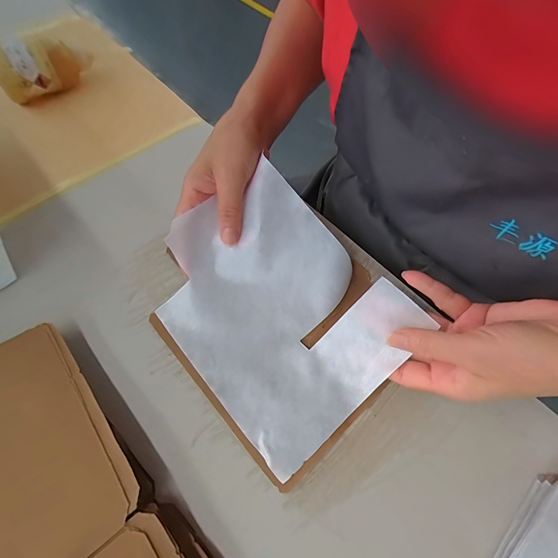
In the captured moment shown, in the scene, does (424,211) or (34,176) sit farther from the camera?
(34,176)

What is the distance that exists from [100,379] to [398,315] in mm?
262

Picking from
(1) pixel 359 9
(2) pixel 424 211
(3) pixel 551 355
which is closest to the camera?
(3) pixel 551 355

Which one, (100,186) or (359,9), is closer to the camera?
(359,9)

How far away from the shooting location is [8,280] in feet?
0.981

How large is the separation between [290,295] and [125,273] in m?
0.169

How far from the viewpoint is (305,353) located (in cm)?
27.7

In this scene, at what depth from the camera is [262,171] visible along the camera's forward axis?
11.03 inches

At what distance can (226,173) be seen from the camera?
0.880 ft

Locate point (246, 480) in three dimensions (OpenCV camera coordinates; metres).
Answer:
(-0.025, 0.154, 0.236)

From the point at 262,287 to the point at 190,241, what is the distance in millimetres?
80

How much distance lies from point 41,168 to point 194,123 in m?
0.310

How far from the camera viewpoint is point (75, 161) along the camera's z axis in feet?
1.918

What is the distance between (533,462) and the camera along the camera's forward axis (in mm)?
245

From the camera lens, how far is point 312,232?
0.968 feet

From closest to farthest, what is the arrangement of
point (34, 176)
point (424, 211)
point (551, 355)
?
1. point (551, 355)
2. point (424, 211)
3. point (34, 176)

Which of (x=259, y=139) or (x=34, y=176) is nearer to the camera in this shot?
(x=259, y=139)

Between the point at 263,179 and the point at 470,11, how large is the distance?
0.172 m

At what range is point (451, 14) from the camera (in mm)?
176

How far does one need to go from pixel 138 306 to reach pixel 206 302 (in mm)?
67

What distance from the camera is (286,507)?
229 millimetres

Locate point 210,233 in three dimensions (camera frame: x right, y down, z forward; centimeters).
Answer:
(-6.6, -4.4, 30.1)

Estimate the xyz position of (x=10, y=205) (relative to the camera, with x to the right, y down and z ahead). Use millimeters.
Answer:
(-479, -131, 551)
